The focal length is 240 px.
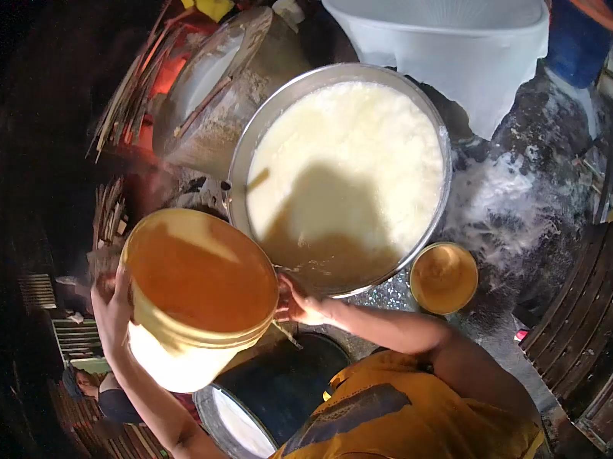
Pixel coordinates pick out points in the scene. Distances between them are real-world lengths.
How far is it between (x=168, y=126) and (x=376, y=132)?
5.452 feet

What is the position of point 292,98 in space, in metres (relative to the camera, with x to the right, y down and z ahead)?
(-0.066, -0.541, 0.870)

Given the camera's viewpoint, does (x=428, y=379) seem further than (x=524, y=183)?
No

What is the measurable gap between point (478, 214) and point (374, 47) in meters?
1.064

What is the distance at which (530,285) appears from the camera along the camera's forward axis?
0.928 m

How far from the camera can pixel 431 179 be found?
0.599m

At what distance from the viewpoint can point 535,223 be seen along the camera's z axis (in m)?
0.906

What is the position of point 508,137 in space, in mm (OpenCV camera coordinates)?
(1293, -620, 1021)

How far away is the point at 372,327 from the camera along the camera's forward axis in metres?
0.384

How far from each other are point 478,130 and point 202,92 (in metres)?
1.966

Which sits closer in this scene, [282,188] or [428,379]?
[428,379]

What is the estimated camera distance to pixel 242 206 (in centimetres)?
95.3

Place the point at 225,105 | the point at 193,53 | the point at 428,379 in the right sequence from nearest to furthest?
1. the point at 428,379
2. the point at 225,105
3. the point at 193,53

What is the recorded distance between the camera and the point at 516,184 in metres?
0.976

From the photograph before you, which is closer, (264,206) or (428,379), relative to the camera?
(428,379)

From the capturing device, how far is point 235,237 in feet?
1.723

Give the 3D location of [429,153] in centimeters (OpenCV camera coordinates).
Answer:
(35.4, -22.5, 60.0)

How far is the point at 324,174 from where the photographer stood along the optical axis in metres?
0.769

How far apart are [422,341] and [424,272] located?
1006 millimetres

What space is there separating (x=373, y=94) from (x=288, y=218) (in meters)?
0.542

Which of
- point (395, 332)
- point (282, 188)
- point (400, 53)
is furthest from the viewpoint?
point (282, 188)

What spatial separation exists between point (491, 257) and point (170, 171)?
3.157 meters

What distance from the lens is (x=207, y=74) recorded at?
1.545m
